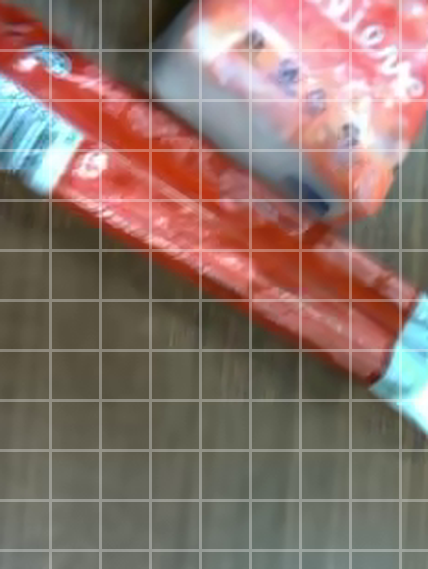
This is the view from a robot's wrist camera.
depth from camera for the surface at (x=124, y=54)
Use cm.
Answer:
Roughly 13.5 cm.
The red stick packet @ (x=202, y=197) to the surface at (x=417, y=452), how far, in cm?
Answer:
Roughly 9.1 cm.
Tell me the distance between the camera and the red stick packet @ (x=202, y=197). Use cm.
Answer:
Roughly 12.5 cm.
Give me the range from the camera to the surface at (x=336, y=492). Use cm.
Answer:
Roughly 14.5 cm.
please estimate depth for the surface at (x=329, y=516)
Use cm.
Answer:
Roughly 14.4 cm.
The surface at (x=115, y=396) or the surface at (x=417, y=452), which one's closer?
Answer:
The surface at (x=115, y=396).
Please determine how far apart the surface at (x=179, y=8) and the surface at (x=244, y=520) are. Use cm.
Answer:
Roughly 11.7 cm.
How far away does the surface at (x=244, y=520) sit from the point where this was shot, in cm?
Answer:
Roughly 13.5 cm.
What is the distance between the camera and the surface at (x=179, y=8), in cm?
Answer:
Roughly 14.0 cm.
